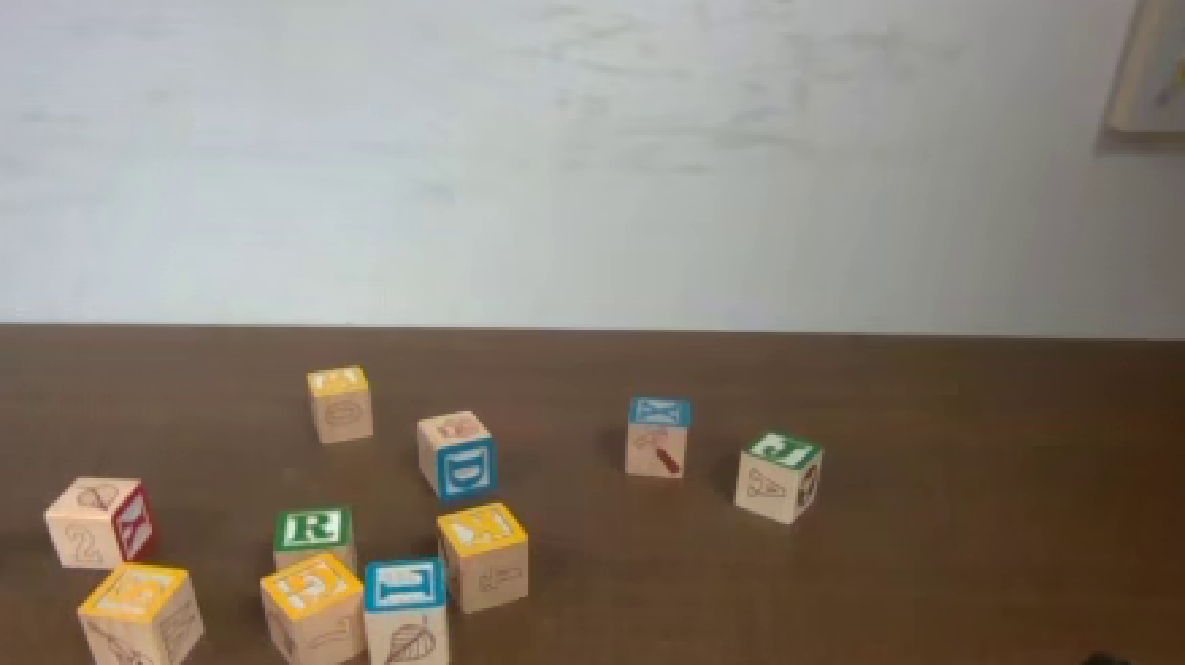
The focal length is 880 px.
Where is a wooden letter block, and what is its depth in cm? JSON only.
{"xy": [309, 593], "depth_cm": 33.4}
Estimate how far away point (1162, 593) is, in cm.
38.2
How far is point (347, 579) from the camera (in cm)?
34.0
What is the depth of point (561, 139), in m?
0.582
